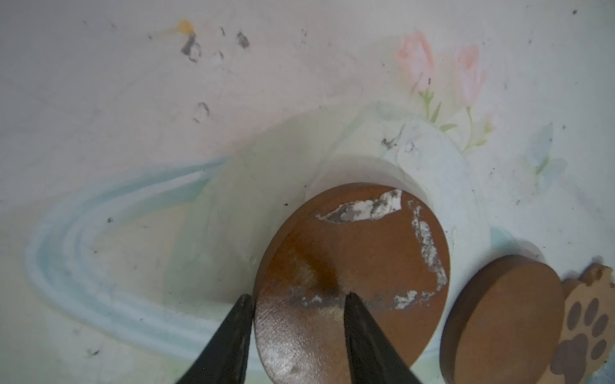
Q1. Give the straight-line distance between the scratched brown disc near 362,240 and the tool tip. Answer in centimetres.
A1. approximately 4.1 cm

